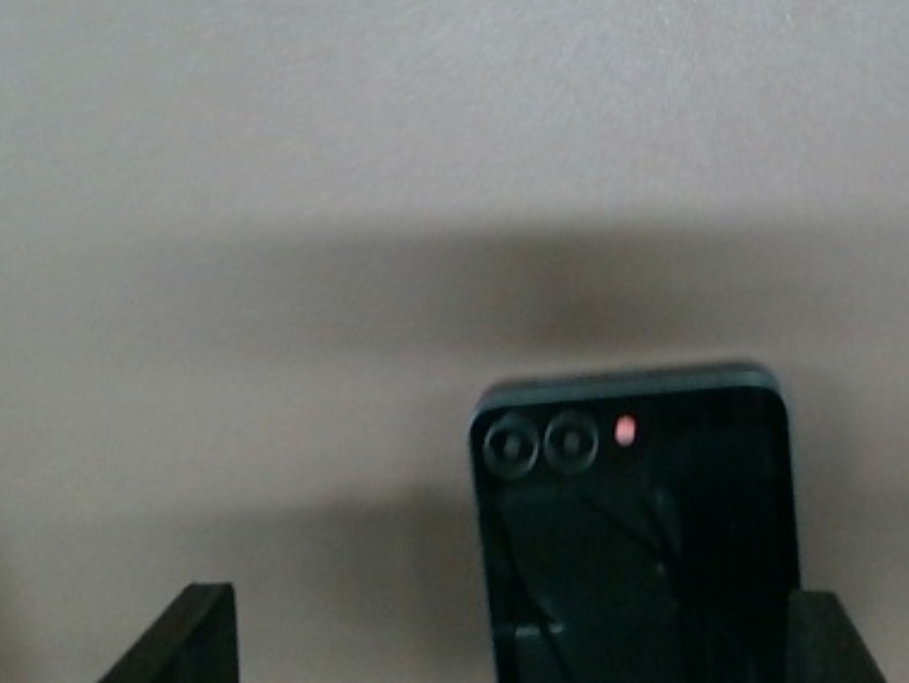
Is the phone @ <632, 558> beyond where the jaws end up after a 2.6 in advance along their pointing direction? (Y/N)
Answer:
N
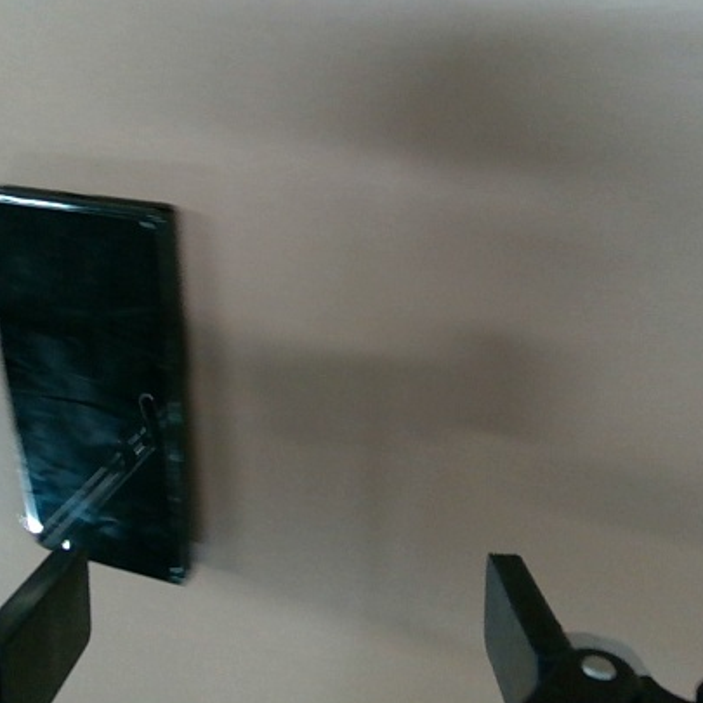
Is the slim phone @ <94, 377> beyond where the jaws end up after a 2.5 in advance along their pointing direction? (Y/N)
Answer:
Y
